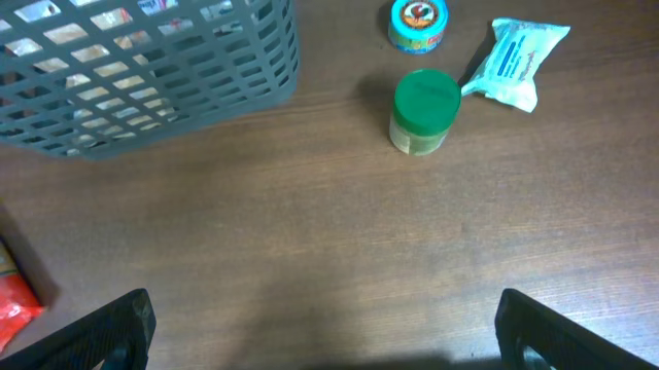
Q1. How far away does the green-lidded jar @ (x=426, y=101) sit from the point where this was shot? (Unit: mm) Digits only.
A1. 335

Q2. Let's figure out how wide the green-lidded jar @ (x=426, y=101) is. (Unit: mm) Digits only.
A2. 61

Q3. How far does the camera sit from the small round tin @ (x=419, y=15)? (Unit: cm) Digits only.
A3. 43

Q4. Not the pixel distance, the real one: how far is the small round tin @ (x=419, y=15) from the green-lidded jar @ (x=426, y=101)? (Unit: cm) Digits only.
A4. 16

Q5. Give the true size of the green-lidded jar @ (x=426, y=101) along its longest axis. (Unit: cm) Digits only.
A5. 10

